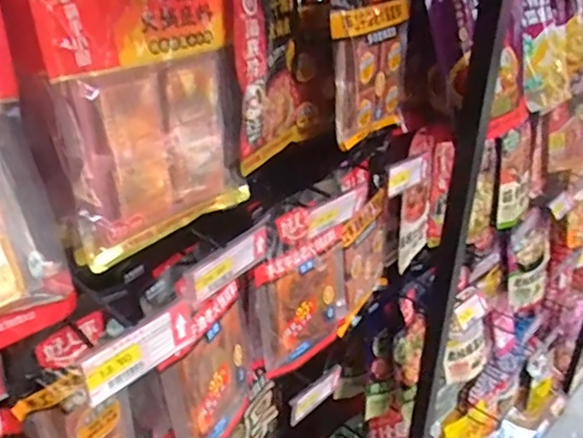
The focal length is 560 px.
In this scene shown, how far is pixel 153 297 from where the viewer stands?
543 mm

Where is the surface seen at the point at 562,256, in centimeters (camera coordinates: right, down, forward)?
(79.3, 11.1, 165.0)

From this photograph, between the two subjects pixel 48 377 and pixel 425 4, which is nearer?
pixel 48 377

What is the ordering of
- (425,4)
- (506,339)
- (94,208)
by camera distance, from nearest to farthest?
(94,208) → (425,4) → (506,339)

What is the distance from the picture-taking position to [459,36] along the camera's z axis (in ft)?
2.489

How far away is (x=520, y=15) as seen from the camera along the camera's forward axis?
876 millimetres

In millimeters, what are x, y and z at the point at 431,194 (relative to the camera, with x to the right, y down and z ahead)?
(255, -45, 1028)

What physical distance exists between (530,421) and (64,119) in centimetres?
192.7

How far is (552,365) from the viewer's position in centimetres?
200.9

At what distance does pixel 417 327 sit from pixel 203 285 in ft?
2.173

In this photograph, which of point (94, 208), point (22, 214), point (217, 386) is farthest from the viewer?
point (217, 386)

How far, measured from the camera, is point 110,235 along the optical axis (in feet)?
1.613

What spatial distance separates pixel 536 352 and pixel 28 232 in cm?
193.6

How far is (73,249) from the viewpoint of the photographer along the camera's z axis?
0.480 metres

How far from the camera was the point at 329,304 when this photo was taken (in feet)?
2.621

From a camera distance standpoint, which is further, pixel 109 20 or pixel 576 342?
pixel 576 342

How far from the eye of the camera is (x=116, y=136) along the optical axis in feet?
1.546

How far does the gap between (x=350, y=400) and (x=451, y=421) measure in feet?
1.861

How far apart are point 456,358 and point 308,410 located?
1.647ft

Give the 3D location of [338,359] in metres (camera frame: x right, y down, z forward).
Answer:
(0.098, 0.292, 1.155)

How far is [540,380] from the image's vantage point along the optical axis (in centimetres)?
191.4

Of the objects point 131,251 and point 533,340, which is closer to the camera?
point 131,251

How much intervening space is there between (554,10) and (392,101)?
35.2 centimetres
